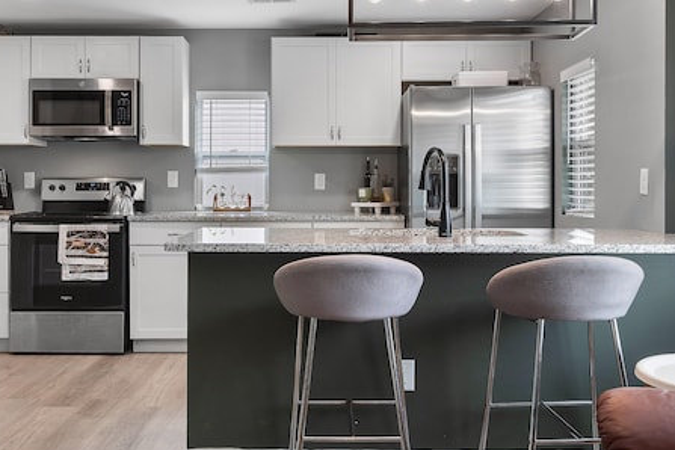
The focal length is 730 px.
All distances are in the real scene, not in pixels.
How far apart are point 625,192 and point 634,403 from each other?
2.14m

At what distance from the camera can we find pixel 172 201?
543cm

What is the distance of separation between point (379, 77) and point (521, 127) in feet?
3.57

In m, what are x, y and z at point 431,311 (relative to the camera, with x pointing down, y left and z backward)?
(0.34, -0.36, -2.84)

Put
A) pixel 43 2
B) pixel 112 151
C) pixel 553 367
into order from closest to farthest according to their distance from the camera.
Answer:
1. pixel 553 367
2. pixel 43 2
3. pixel 112 151

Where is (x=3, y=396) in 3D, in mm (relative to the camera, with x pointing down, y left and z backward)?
(891, 1738, -3790)

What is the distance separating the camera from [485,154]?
4589 mm

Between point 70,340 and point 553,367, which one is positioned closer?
point 553,367

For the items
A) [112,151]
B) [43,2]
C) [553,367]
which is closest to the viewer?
[553,367]

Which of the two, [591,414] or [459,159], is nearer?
[591,414]

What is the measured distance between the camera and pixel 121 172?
5394 millimetres

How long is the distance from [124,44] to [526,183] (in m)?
2.88

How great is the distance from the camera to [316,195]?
216 inches

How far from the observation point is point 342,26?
17.2 feet

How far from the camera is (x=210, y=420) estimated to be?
9.35 ft

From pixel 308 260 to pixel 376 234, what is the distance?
0.79m

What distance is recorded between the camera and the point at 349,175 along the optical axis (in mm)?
5468

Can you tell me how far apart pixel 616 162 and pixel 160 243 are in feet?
9.39

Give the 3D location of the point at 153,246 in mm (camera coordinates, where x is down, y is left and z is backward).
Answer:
(144, 1222, -4798)

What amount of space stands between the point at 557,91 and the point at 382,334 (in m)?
2.50

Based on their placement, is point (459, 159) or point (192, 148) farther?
point (192, 148)

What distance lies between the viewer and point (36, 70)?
16.4 feet

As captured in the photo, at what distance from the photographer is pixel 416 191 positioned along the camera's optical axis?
15.3ft
